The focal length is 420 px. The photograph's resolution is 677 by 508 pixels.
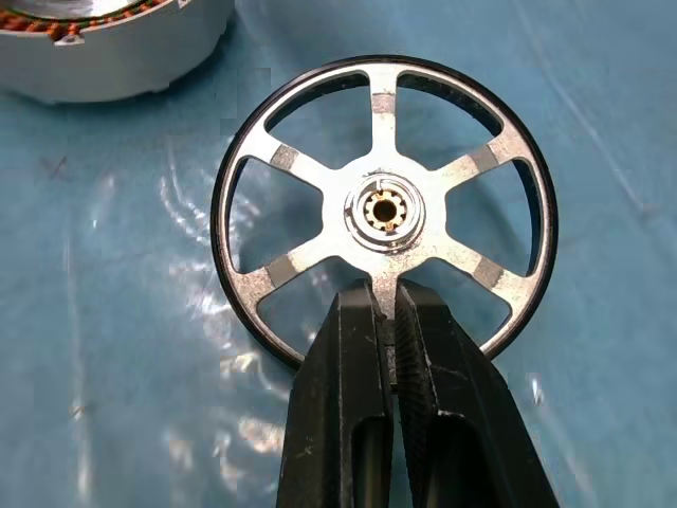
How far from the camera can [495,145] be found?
102mm

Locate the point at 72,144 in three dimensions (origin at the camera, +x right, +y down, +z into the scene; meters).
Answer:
(-0.087, -0.037, 0.136)

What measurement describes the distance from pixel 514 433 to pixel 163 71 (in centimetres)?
13.4

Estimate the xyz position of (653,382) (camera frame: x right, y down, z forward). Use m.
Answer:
(0.090, 0.036, 0.118)

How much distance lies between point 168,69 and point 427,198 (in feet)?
0.302

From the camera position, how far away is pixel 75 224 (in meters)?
0.125

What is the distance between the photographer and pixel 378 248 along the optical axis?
0.327 ft

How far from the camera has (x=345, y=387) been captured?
0.065 metres

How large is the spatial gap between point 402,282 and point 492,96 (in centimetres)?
5.2

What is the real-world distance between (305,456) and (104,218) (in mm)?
104

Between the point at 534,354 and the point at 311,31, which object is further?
the point at 311,31

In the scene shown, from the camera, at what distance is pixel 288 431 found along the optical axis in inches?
2.46

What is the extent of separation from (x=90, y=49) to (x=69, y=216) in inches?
1.92

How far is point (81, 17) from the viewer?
4.75 inches

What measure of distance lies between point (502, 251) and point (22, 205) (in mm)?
150

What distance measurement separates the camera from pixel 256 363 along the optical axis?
0.372ft

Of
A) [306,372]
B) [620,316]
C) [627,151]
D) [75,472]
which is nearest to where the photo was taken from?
[306,372]

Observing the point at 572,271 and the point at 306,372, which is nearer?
the point at 306,372

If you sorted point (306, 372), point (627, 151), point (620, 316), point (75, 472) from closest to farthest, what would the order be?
point (306, 372) → point (75, 472) → point (620, 316) → point (627, 151)

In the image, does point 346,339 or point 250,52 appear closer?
point 346,339

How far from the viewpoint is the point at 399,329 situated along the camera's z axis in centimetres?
9.2

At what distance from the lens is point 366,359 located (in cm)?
7.0

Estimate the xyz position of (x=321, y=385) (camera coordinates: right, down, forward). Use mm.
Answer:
(-2, 21, 67)
